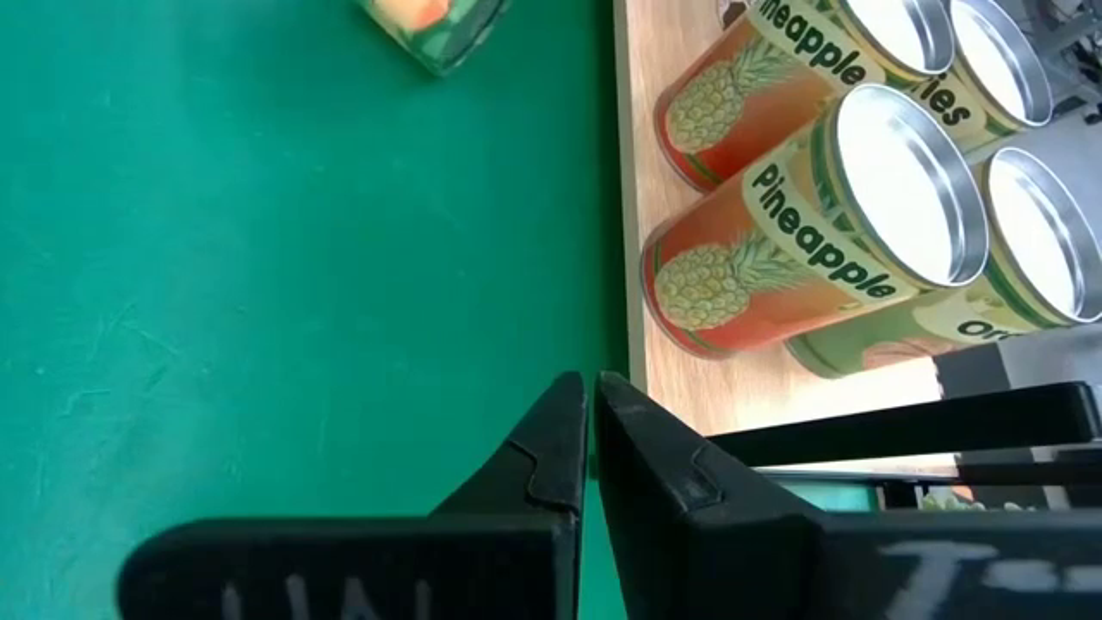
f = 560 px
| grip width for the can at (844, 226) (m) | 0.059 |
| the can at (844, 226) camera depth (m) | 0.155 |
